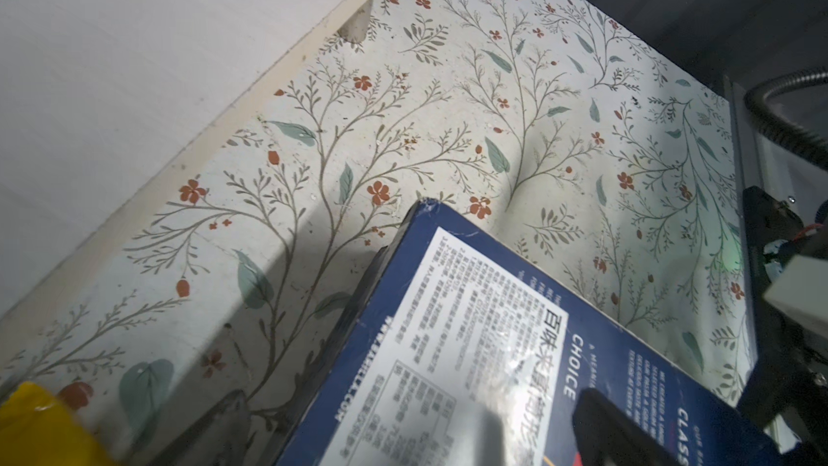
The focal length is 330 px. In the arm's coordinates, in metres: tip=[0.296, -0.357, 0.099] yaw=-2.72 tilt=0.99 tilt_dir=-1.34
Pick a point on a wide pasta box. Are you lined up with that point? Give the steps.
Wide pasta box: at (429, 416)
Going straight down, the gripper lands at: (402, 410)
Offset right in the picture ≈ 0.009 m
Offset up in the picture ≈ -0.001 m
Picture right, in the arm's axes = (cos(yaw), sin(yaw)) = (cos(-2.72), sin(-2.72)) = (-0.912, -0.409)
Picture up, in the arm's axes = (-sin(yaw), cos(yaw)) = (0.409, -0.912)
Move = offset right · picture right + offset up · picture up = 0.009 · (-0.912, -0.409) + (-0.001) · (0.409, -0.912) = (-0.009, -0.003) m
New position = tip + move = (0.296, -0.357) + (-0.009, -0.003) = (0.287, -0.360) m
Distance to move = √((-0.009)² + (-0.003)²) = 0.009 m
Lined up (within 0.02 m)? 0.009 < 0.02, so yes
